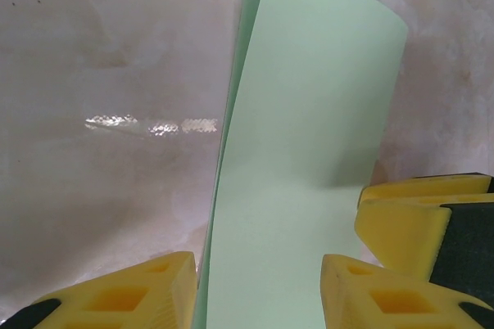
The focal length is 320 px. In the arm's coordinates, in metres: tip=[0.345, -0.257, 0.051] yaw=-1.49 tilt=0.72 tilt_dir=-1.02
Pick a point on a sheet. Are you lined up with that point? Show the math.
Sheet: pixel (311, 116)
Where the gripper would land, going straight down: (200, 230)
Offset right in the picture ≈ 0.056 m
Offset up in the picture ≈ 0.042 m
Picture right, in the arm's axes = (cos(yaw), sin(yaw)) = (cos(-1.49), sin(-1.49)) = (0.081, -0.997)
Picture up, in the arm's axes = (-sin(yaw), cos(yaw)) = (0.997, 0.081)
Move = offset right × picture right + offset up × picture up = 0.056 × (0.081, -0.997) + 0.042 × (0.997, 0.081) = (0.046, -0.052) m
Goal = tip + move = (0.345, -0.257) + (0.046, -0.052) = (0.391, -0.309) m
Length of the move = √(0.046² + (-0.052)²) = 0.069 m
Lined up (within 0.02 m)? 0.069 ≥ 0.02, so no
